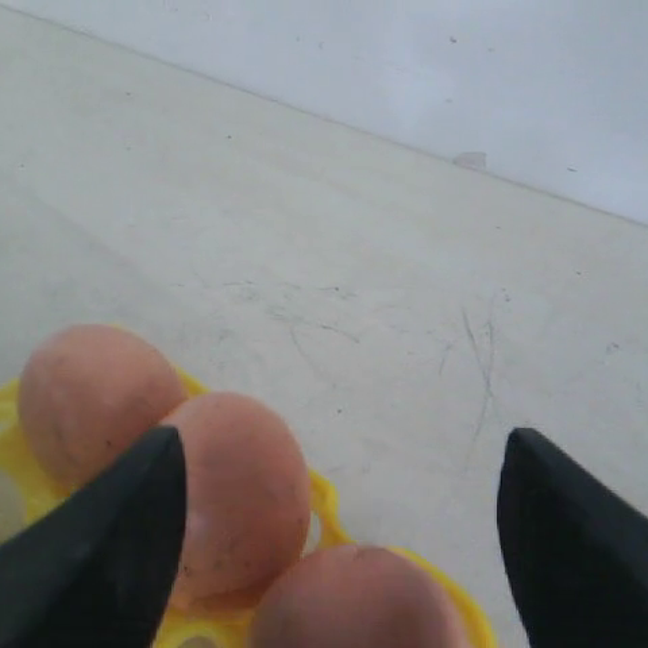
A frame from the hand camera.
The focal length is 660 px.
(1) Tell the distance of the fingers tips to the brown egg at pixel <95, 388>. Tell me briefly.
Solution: 8.6 cm away.
